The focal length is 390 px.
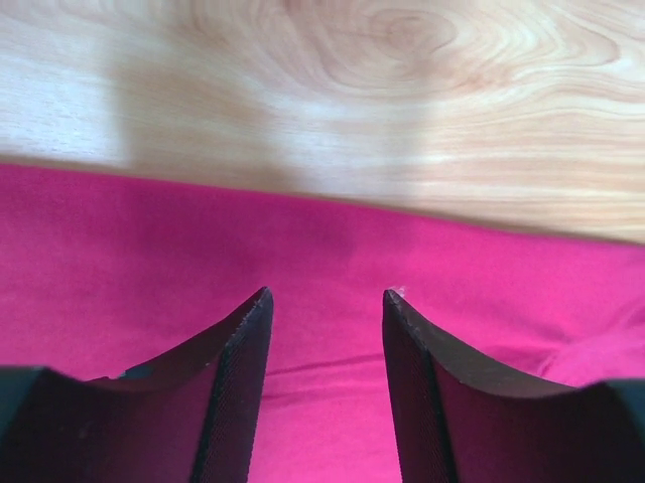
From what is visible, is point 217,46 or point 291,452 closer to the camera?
point 217,46

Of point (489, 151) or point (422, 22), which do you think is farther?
point (489, 151)

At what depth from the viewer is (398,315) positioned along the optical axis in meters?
0.115

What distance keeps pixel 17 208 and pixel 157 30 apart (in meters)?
0.066

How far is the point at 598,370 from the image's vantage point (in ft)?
0.978

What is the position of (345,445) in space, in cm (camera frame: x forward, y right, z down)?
(24.0, 1.0, 12.4)

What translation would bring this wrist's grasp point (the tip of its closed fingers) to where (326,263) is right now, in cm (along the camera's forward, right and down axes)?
(1.5, 0.0, -1.3)

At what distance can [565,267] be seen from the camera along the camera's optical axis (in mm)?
228

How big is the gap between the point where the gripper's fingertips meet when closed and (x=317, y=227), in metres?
0.028

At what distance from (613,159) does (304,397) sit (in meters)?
0.202

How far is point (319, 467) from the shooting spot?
0.242 metres

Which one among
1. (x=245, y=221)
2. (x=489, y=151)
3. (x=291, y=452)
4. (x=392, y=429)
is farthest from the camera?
(x=392, y=429)

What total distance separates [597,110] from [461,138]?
7.5cm

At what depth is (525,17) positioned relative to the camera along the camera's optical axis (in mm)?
146

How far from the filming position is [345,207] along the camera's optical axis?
155 millimetres

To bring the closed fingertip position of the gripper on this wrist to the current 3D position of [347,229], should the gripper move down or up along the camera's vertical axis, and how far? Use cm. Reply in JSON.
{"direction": "up", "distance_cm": 2.6}

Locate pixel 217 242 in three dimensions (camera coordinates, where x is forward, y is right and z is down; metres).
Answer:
(0.142, -0.040, -0.001)

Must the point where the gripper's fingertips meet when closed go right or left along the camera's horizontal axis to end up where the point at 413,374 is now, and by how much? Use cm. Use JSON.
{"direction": "right", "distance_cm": 2.1}

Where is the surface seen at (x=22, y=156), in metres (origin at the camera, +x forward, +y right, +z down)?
(0.111, -0.088, -0.025)

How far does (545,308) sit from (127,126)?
24.1 cm

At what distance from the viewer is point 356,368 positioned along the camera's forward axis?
206 mm

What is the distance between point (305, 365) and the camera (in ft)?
0.627

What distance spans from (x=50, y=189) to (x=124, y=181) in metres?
0.020

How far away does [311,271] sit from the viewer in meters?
0.163

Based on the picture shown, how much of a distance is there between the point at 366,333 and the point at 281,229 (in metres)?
0.076

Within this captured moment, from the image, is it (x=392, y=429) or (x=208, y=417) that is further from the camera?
(x=392, y=429)

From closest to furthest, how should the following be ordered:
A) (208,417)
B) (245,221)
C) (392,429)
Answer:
1. (208,417)
2. (245,221)
3. (392,429)
